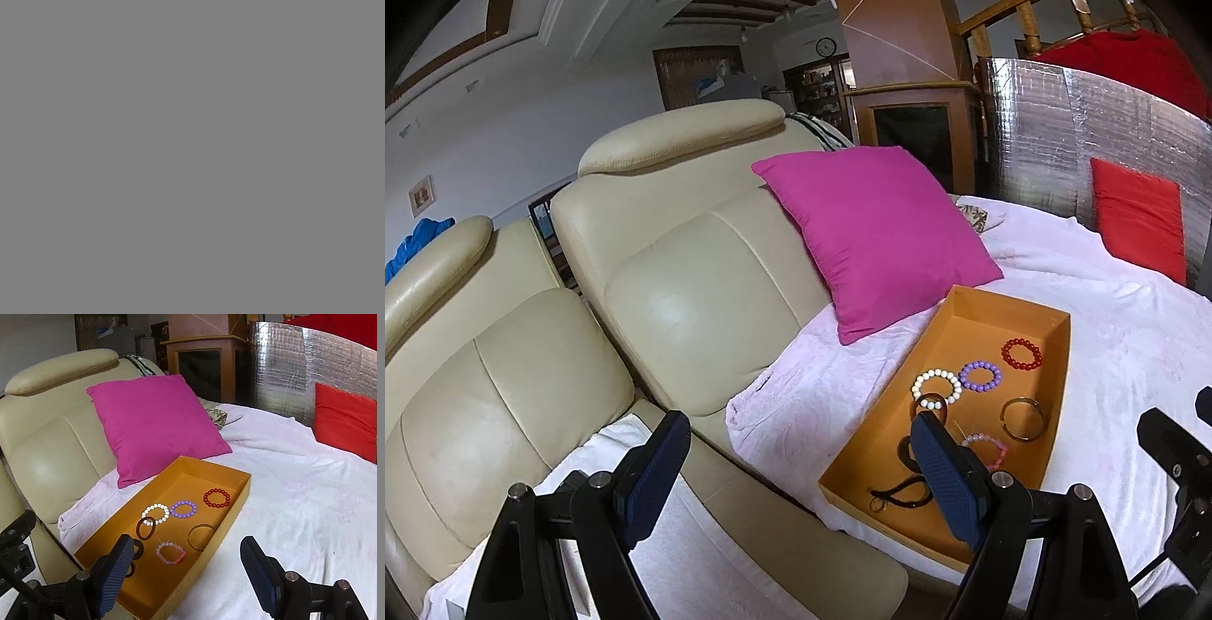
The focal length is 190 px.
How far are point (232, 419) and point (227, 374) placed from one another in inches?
14.34

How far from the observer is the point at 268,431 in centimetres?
71.8

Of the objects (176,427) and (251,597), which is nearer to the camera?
(251,597)

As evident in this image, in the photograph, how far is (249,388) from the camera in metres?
1.125

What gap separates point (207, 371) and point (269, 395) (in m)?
0.413

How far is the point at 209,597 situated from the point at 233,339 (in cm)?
107.1

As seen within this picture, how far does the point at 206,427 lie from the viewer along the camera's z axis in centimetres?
64.7

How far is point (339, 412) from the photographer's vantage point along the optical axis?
75.3 cm

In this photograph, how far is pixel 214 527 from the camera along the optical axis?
37.7 centimetres

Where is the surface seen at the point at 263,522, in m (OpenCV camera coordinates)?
(0.163, 0.119, 0.383)

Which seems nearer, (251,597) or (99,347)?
(251,597)

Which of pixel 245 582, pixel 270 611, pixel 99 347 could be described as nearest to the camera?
pixel 270 611

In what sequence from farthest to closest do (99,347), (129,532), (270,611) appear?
1. (99,347)
2. (129,532)
3. (270,611)

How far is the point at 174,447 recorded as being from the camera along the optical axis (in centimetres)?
56.1

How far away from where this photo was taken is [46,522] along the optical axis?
46.9cm

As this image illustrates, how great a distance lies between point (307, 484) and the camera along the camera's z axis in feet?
1.583

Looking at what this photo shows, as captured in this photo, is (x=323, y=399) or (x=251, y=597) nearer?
(x=251, y=597)

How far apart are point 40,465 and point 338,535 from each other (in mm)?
810

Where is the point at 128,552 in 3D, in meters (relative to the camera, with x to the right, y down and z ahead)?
(-0.037, 0.052, 0.105)

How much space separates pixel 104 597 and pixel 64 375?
776mm

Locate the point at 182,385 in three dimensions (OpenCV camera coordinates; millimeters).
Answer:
(-24, -310, 684)

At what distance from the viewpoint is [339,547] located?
0.294 metres

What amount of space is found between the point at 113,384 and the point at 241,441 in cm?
51.6
